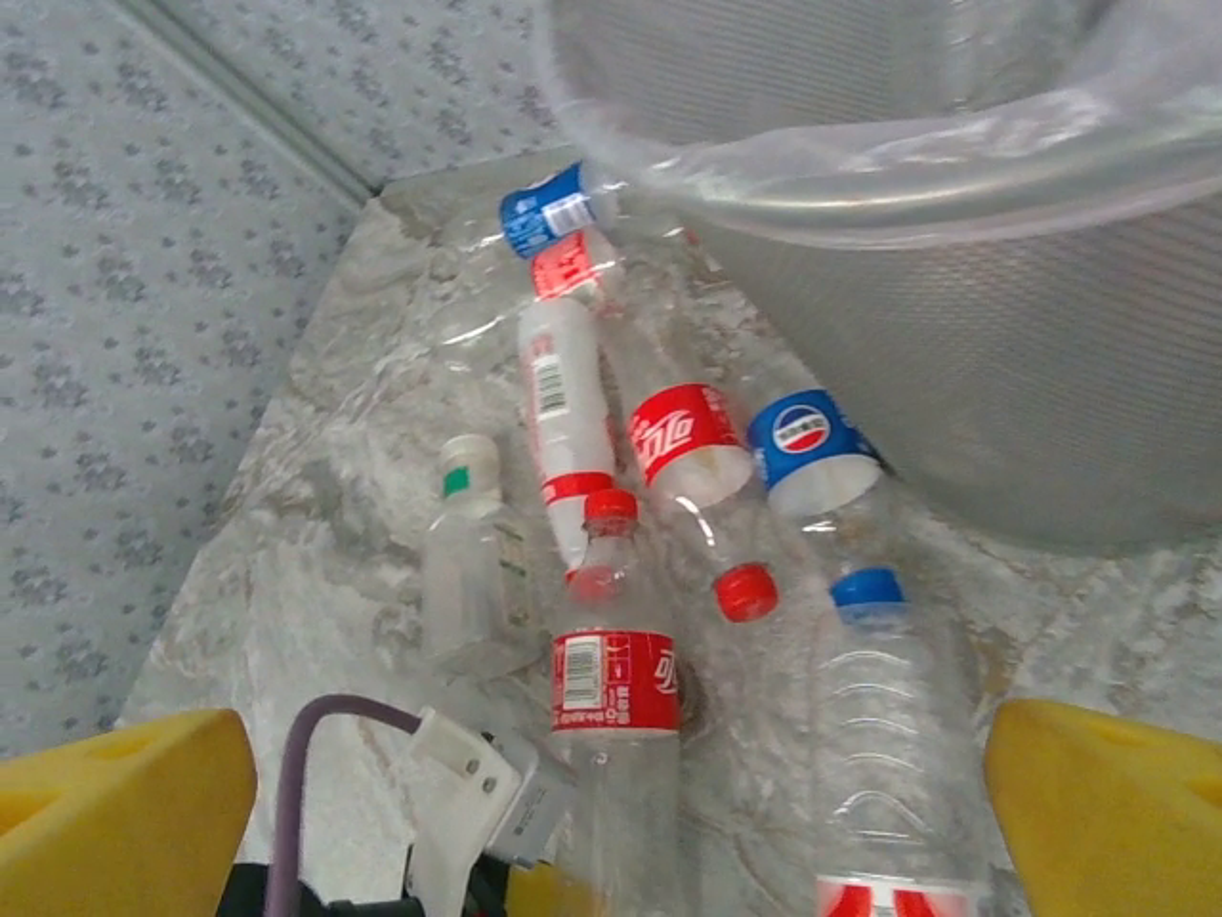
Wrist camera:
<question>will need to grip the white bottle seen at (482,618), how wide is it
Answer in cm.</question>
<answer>6.8 cm</answer>
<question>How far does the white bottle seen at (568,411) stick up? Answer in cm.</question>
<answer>5.8 cm</answer>
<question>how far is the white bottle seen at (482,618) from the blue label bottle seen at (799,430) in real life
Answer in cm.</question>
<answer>21.1 cm</answer>
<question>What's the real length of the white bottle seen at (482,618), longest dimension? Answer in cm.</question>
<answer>16.4 cm</answer>
